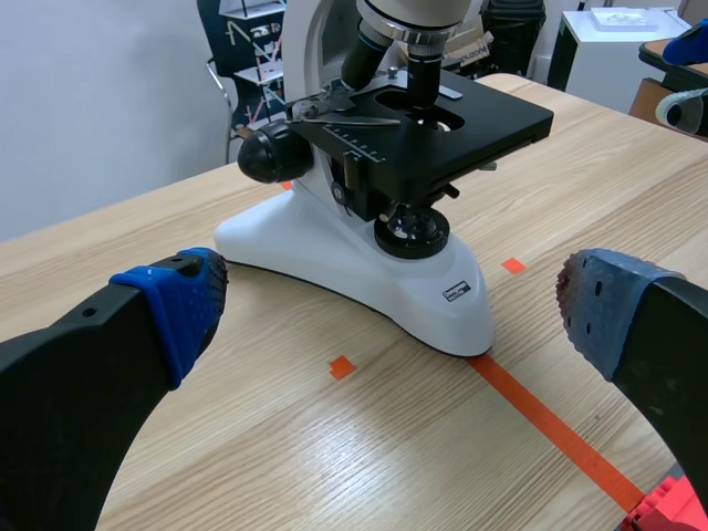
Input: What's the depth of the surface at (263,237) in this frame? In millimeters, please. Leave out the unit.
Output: 425
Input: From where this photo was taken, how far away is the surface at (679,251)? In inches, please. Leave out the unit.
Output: 18.2
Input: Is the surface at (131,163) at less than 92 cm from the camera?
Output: No.
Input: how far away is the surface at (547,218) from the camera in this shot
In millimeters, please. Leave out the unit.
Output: 509
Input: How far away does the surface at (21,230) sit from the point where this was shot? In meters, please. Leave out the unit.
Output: 1.268
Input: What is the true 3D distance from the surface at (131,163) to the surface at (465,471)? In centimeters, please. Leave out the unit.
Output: 143.3
